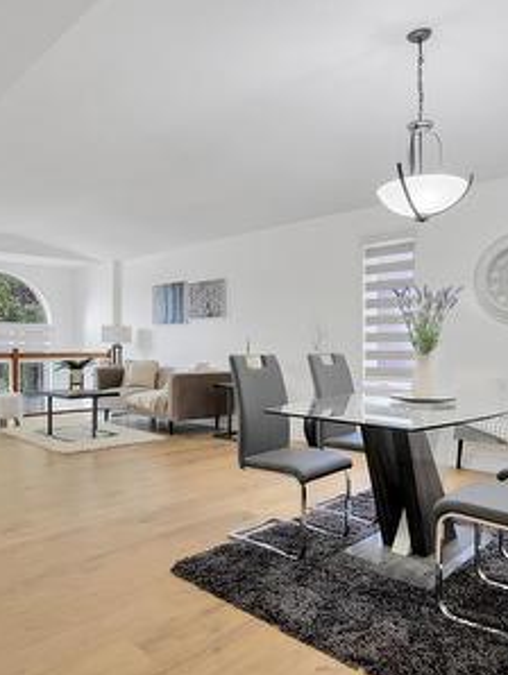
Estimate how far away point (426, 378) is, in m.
2.916
